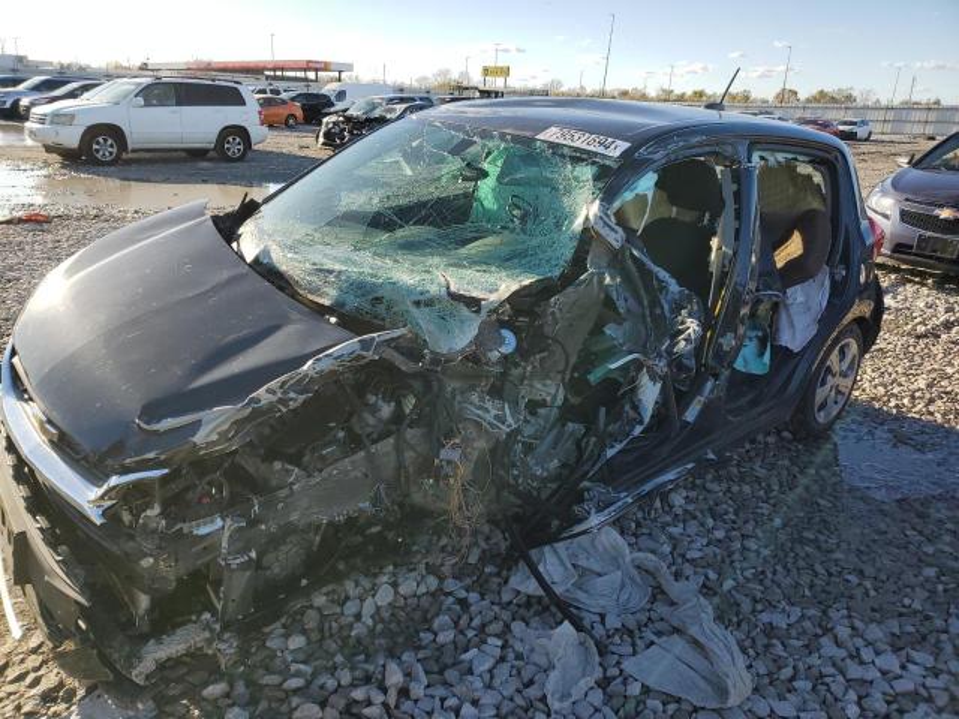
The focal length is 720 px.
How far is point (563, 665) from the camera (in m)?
2.393
